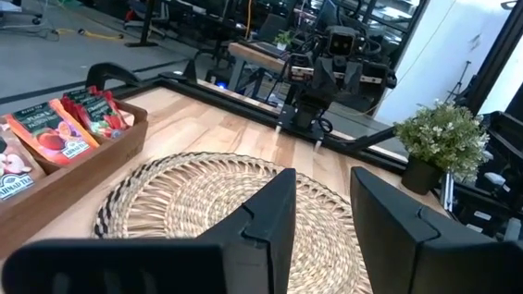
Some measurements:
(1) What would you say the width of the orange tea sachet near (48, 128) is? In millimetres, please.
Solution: The orange tea sachet near (48, 128) is roughly 67 millimetres across.
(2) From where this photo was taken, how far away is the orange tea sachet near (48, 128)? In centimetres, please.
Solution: In camera coordinates, the orange tea sachet near (48, 128) has a depth of 30.9 centimetres.
